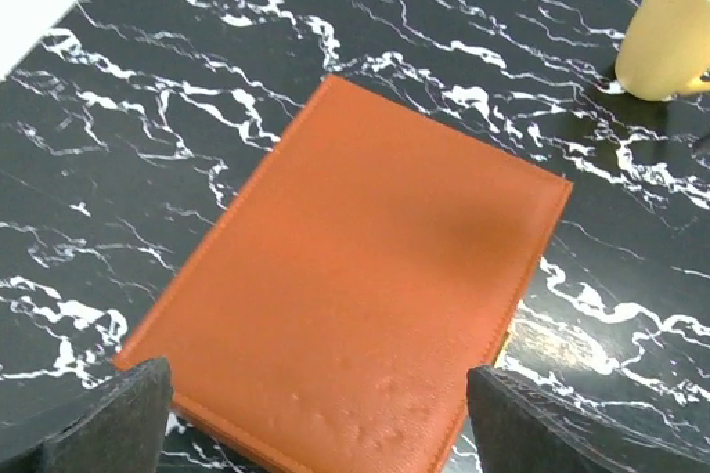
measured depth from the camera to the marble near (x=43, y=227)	396 millimeters.
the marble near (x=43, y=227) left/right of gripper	Left.
